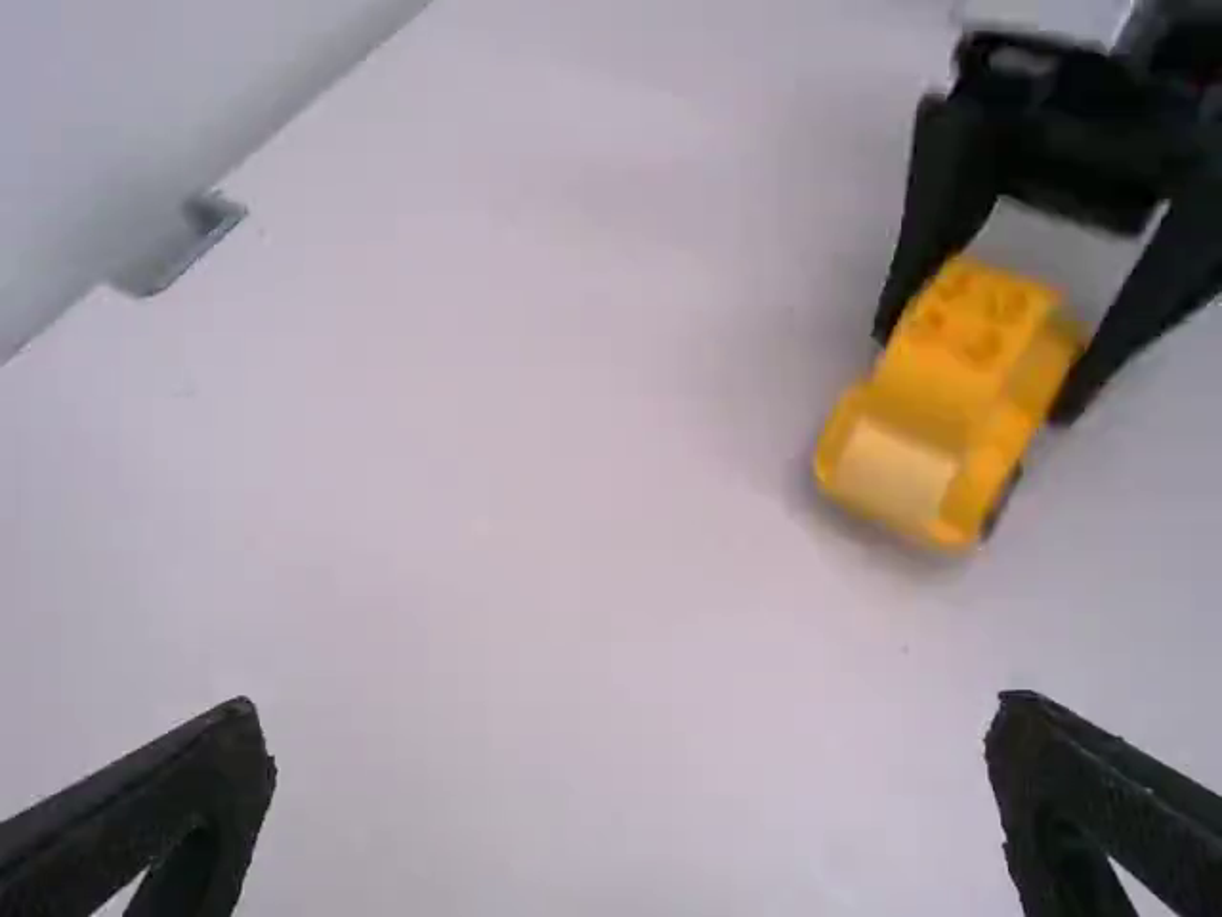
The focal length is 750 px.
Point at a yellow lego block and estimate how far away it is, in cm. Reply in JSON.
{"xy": [923, 444], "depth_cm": 21.4}
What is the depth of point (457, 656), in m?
0.236
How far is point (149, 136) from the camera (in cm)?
35.2
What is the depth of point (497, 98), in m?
0.398
